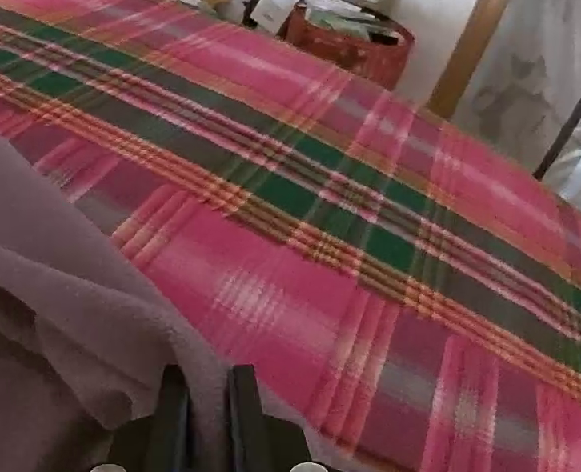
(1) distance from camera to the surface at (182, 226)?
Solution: ~28.5 cm
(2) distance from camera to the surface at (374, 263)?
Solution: ~31.9 cm
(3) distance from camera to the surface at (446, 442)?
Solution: ~23.7 cm
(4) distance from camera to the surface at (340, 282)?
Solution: ~29.6 cm
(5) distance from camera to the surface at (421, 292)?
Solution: ~31.6 cm
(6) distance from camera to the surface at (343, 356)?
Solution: ~25.7 cm
